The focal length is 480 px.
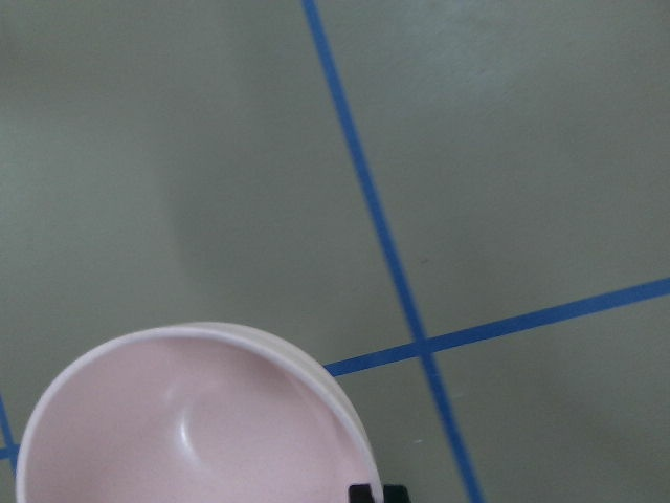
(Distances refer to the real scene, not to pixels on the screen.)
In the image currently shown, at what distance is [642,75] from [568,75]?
0.043 metres

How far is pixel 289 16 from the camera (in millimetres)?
369

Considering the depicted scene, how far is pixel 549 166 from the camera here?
0.318 m

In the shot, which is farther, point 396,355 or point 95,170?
point 95,170

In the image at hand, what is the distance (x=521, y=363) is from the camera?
1.059ft

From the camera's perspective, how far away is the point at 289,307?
36.9 centimetres

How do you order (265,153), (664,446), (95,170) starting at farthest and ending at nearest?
(95,170) > (265,153) > (664,446)

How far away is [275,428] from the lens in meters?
0.215

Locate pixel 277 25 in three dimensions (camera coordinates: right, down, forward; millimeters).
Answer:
(-44, -172, 371)

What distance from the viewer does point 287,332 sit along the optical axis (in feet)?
1.211

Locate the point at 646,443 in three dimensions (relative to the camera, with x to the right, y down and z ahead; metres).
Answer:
(0.196, 0.122, 0.303)

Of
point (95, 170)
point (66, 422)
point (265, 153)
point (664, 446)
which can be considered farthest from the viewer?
point (95, 170)

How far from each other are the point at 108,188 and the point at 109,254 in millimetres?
57

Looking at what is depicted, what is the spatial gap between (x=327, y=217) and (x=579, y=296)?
7.06 inches

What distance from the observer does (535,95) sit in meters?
0.320

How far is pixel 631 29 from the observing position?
304mm

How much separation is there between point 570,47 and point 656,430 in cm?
25.0

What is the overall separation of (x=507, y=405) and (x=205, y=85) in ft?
1.078

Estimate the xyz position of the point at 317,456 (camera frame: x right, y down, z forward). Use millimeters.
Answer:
(-8, 90, 211)

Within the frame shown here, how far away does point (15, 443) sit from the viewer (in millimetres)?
443

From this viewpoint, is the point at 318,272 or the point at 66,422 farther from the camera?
the point at 318,272

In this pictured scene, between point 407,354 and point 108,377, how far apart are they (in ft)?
0.687

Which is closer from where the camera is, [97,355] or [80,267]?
[97,355]
